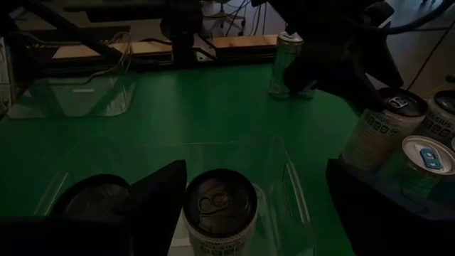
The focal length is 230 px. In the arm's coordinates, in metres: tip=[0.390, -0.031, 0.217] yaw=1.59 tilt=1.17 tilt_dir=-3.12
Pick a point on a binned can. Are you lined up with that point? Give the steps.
Binned can: at (220, 206)
Going straight down, the gripper lands at: (244, 228)
Error right in the picture ~ -0.017 m
Error up in the picture ~ 0.015 m
Picture right, in the arm's axes = (cos(yaw), sin(yaw)) = (cos(1.59), sin(1.59)) = (-0.019, 1.000)
Picture up, in the arm's axes = (-sin(yaw), cos(yaw)) = (-1.000, -0.019)
Move = error right * picture right + error up * picture up = -0.017 * (-0.019, 1.000) + 0.015 * (-1.000, -0.019) = (-0.015, -0.017) m
Target = tip + move = (0.390, -0.031) + (-0.015, -0.017) = (0.375, -0.048) m
Length of the move = sqrt((-0.015)**2 + (-0.017)**2) = 0.023 m
Lined up (within 0.02 m)? 0.023 >= 0.02, so no
